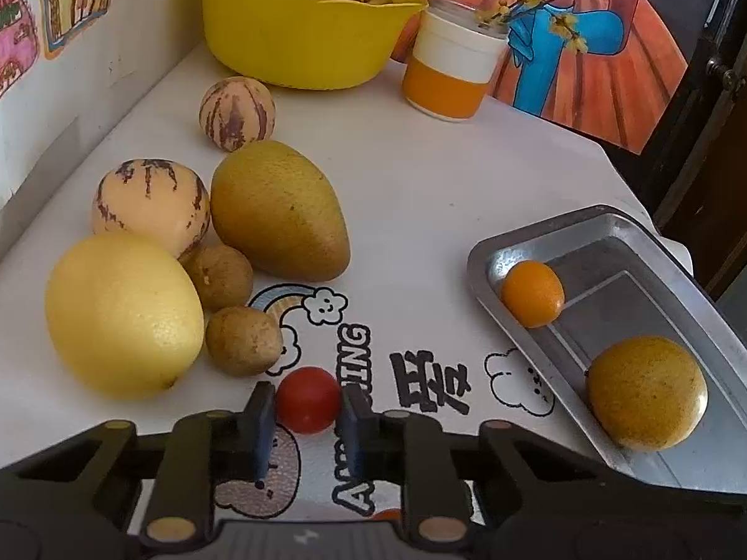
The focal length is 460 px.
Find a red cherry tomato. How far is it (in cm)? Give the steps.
Position in the image: (308, 398)
Edges: (308, 366), (308, 434)
Size in pixels = 434 - 366 = 68 px
Actual size ≈ 2.0 cm
Depth = focal length * actual size / size in pixels = 460 * 2.0 / 68 = 13.5 cm
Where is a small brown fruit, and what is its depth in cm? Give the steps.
Position in the image: (244, 341)
Edges: (240, 306), (247, 376)
Size in pixels = sqrt((247 - 240)^2 + (376 - 306)^2) = 70 px
Actual size ≈ 2.6 cm
Depth = focal length * actual size / size in pixels = 460 * 2.6 / 70 = 17.1 cm
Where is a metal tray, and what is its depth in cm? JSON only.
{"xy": [633, 250], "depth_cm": 29.4}
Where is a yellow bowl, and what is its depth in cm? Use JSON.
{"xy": [296, 37], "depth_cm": 30.6}
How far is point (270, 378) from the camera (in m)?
0.179
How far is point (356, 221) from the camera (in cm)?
26.0
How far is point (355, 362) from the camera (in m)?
0.192
